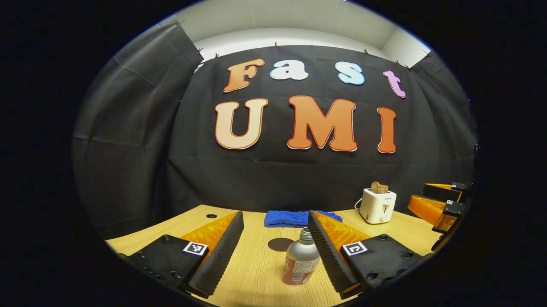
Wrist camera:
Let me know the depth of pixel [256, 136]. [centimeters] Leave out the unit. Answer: 65.0
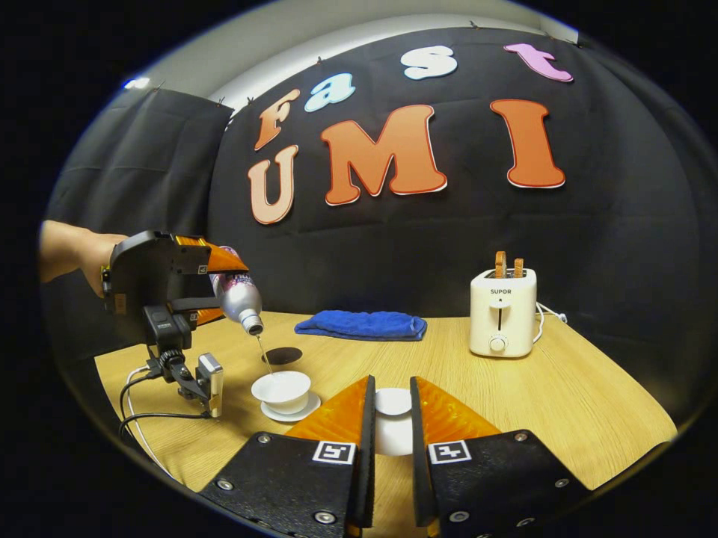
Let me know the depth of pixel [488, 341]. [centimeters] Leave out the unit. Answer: 34.9
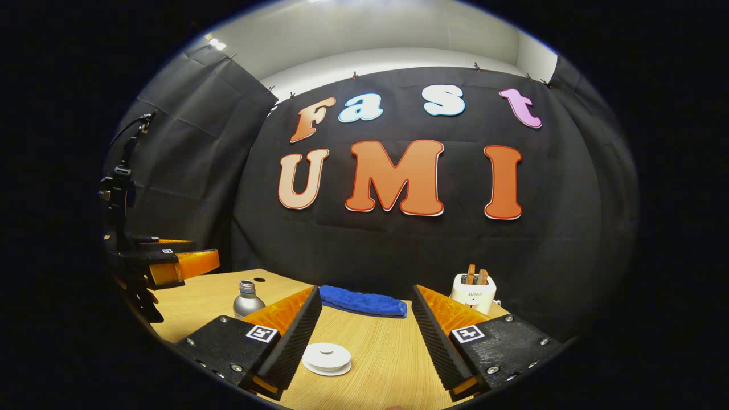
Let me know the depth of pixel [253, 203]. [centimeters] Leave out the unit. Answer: 90.7
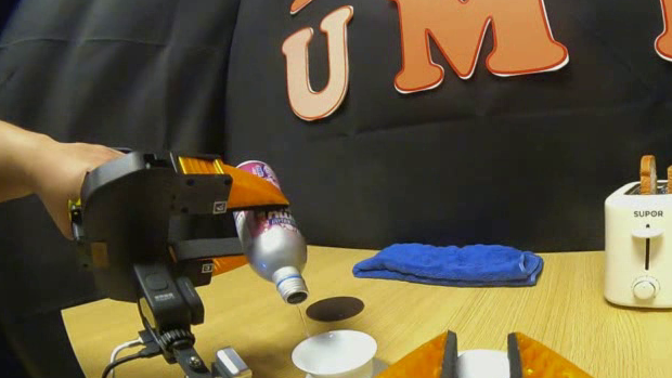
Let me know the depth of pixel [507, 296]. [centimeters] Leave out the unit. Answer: 44.0
